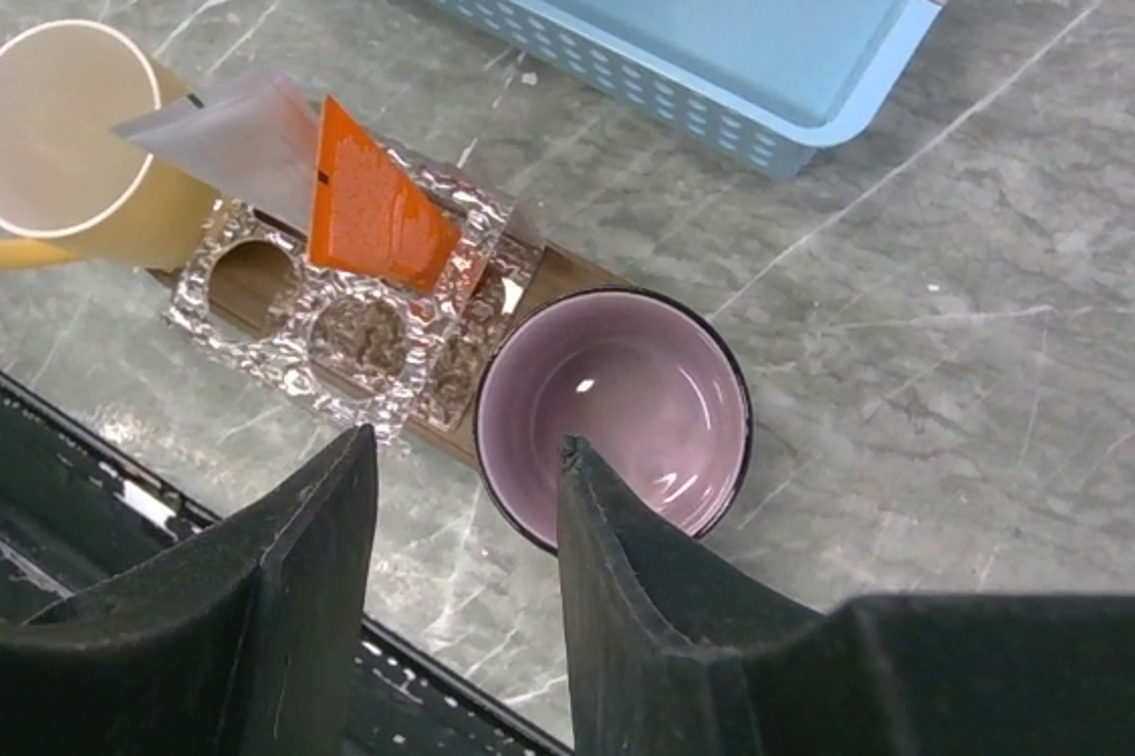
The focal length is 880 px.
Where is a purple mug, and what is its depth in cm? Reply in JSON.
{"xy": [613, 373], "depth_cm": 33.6}
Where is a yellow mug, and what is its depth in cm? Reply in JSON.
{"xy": [37, 164], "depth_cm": 33.9}
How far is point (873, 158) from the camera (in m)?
0.381
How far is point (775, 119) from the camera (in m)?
0.306
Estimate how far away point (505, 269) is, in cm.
36.7
